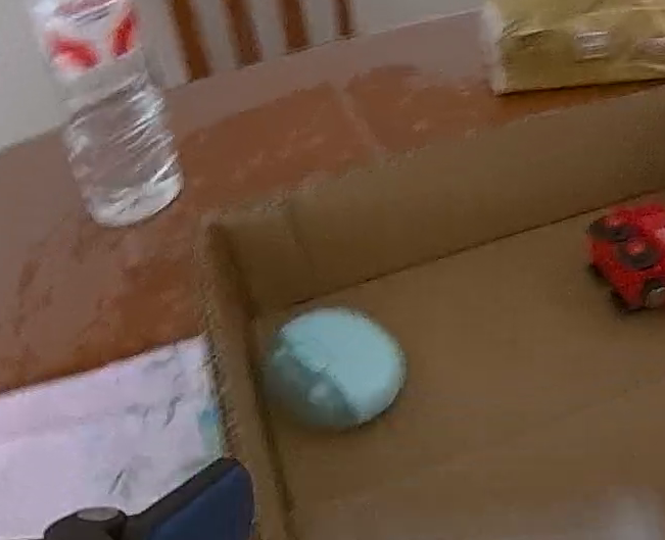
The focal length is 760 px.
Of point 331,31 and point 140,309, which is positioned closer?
point 140,309

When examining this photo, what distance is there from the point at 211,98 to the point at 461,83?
19.0 cm

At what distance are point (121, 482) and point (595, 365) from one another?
0.674 feet

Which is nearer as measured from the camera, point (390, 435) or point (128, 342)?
point (390, 435)

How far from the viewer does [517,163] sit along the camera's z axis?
34.3cm

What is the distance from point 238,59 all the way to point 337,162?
77.7 centimetres

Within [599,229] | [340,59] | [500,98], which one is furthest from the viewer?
[340,59]

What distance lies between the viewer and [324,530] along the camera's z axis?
0.26m

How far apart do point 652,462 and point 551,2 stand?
0.33 m

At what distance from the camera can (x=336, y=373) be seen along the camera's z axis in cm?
28.7

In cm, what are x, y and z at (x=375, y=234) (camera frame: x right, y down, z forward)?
(1.9, -1.6, 34.6)

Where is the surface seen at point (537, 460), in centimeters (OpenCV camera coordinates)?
(7.4, 7.0, 26.6)

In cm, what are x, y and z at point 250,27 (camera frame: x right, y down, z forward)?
(-13.8, -38.1, 116.1)

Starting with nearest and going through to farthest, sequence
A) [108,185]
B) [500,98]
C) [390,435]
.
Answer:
[390,435] < [108,185] < [500,98]

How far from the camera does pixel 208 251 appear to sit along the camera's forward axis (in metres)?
0.31

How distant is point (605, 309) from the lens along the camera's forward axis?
31.5cm

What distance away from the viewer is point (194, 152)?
0.51 metres

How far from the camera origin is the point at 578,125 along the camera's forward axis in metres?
0.34

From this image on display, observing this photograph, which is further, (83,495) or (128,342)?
(128,342)

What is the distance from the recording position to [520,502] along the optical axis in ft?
0.83

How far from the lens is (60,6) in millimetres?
373

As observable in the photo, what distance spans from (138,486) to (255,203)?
0.13 meters

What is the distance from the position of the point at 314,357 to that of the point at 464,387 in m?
0.06
